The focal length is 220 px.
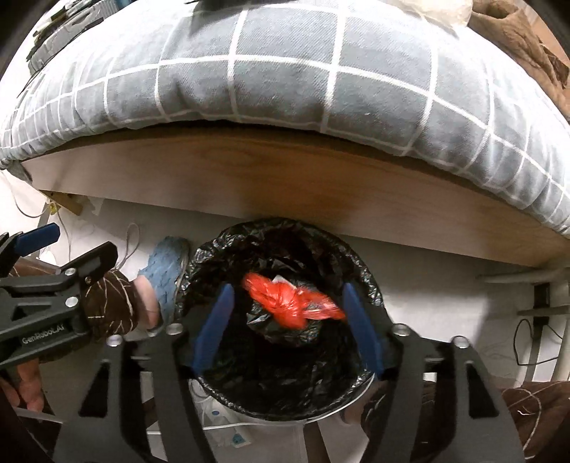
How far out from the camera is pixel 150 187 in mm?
251

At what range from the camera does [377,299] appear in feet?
0.82

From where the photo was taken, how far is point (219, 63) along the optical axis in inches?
3.18

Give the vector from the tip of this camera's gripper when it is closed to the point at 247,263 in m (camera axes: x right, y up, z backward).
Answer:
(-0.069, -0.013, -0.214)

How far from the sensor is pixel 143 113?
0.10m

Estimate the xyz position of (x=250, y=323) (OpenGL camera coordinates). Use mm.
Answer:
(-85, -197, -441)

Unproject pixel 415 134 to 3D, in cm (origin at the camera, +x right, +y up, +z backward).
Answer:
(6.6, 5.1, -9.4)

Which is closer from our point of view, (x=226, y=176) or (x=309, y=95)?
(x=309, y=95)

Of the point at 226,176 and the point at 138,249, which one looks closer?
the point at 226,176

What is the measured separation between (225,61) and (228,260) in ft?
0.84

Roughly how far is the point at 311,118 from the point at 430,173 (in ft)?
0.35

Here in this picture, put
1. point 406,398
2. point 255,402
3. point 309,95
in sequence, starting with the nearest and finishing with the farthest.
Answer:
point 406,398, point 309,95, point 255,402

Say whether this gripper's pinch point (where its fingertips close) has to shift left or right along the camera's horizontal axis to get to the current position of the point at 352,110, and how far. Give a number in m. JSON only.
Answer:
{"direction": "right", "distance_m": 0.029}

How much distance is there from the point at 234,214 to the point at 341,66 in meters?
0.25

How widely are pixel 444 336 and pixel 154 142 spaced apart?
77.4 cm

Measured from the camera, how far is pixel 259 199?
0.24m

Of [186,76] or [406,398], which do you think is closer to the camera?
[406,398]

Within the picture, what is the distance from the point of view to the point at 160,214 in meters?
0.57

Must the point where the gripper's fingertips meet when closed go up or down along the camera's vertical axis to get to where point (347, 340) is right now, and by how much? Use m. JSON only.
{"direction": "down", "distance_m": 0.126}

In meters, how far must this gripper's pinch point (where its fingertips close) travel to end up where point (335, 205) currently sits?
0.12

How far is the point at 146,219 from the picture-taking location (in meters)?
0.57

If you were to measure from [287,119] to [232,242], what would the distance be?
20.1 centimetres

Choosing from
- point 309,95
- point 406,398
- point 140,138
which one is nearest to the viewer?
point 406,398

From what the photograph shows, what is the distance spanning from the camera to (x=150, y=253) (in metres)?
0.54

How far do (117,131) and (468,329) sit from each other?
91.8 centimetres

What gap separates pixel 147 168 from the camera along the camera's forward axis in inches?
7.94

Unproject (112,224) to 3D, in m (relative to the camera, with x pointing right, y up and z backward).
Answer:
(-0.605, 0.027, -0.568)
